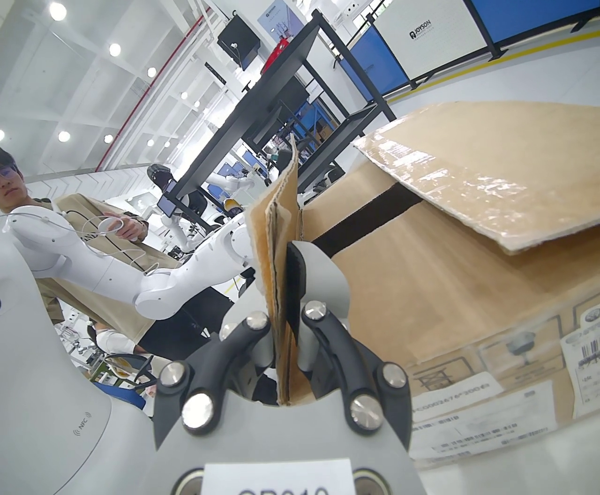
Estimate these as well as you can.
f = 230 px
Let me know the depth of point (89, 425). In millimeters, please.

Roughly 352 millimeters.

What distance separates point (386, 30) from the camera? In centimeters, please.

Roughly 255.3 centimeters.

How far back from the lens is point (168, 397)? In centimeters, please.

Roughly 6.8 centimeters.

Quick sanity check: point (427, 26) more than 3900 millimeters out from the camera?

No.

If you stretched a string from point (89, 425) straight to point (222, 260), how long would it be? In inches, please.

Roughly 13.8 inches.

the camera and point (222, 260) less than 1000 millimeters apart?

Yes.

